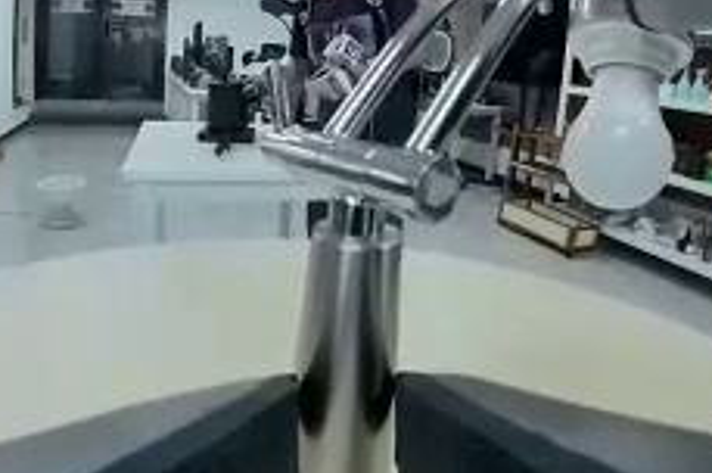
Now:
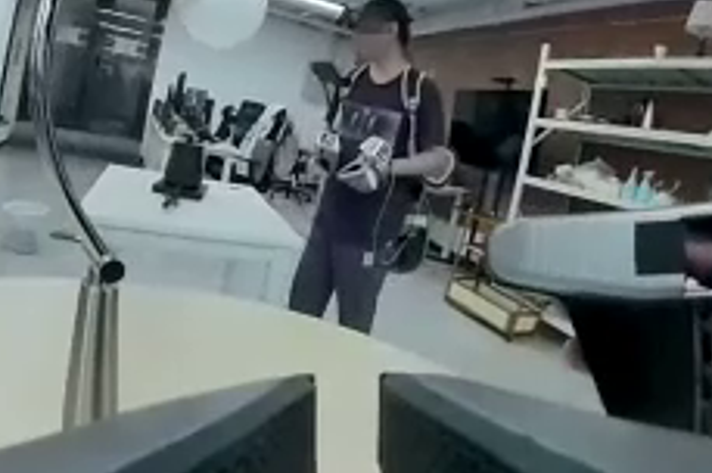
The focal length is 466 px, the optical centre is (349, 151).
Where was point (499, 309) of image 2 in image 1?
[556, 225]
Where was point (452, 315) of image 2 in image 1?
[506, 237]
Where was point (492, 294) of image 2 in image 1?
[547, 210]
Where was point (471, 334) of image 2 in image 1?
[526, 255]
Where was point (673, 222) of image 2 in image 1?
moved
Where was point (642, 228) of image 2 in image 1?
moved
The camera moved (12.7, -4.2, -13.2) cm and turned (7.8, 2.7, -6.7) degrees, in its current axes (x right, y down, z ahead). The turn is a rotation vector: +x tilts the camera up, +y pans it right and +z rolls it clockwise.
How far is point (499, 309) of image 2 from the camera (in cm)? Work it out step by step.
Same point in image 1: (556, 225)
Lens distortion: too large to triangulate
Estimated depth ≈ 294.2 cm
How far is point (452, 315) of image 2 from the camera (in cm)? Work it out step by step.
Same point in image 1: (506, 237)
Lens distortion: too large to triangulate
Estimated depth ≈ 311.5 cm
